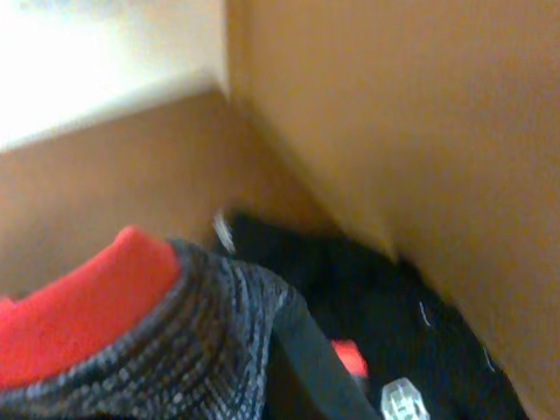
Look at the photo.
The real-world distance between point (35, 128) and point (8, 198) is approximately 12 cm.
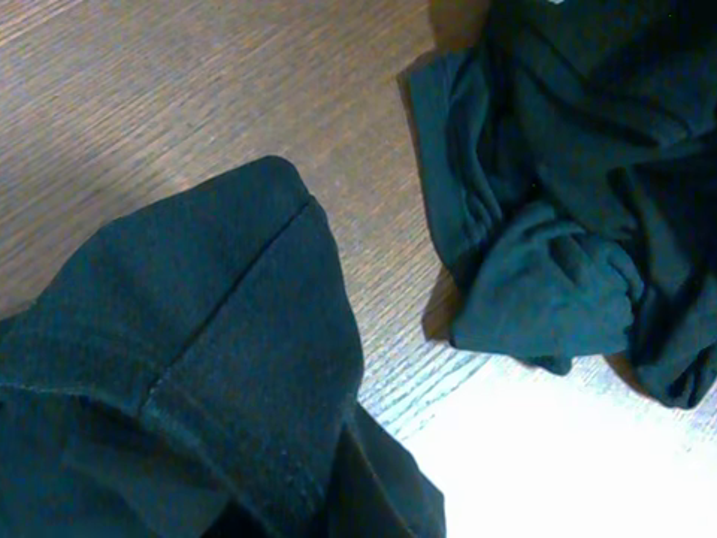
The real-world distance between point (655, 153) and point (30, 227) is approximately 28 cm.
